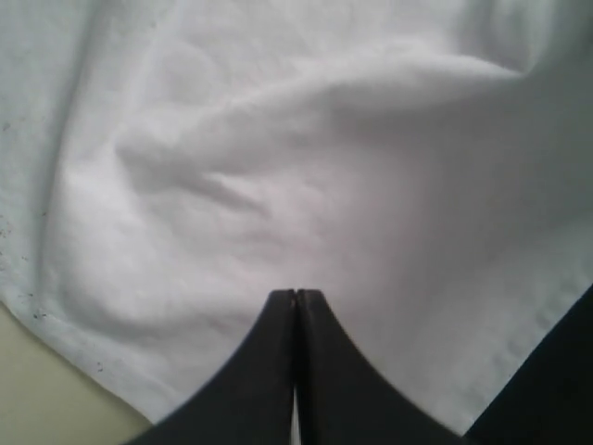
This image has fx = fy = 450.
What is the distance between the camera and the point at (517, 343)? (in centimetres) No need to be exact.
24 cm or so.
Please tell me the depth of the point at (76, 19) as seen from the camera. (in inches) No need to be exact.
9 in.
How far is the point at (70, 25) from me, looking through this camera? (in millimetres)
The camera is 224 mm from the point at (70, 25).
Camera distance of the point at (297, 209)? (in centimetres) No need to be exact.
Roughly 23 cm.
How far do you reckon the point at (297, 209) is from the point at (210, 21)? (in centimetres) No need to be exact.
10 cm or so.
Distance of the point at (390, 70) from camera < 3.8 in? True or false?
False
